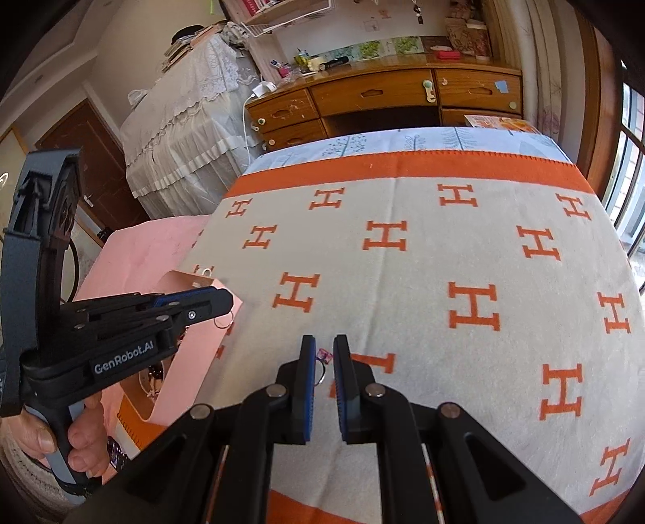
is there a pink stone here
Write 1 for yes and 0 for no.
1
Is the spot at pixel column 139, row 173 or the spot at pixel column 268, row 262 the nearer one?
the spot at pixel column 268, row 262
